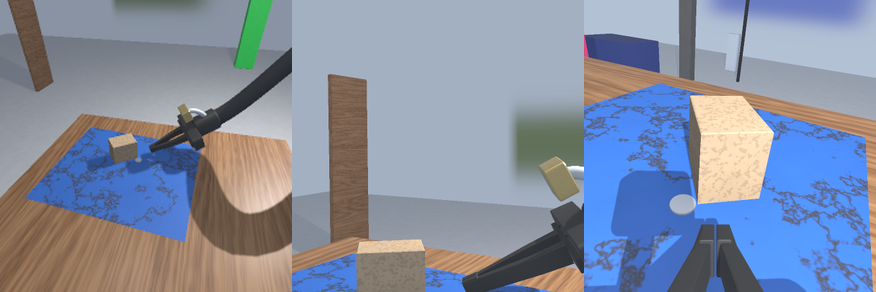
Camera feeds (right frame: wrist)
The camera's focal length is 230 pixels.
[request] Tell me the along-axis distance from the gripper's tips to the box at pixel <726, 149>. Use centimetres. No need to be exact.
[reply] 3cm
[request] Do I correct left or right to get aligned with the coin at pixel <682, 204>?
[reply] left
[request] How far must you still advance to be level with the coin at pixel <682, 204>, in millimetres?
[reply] 42mm
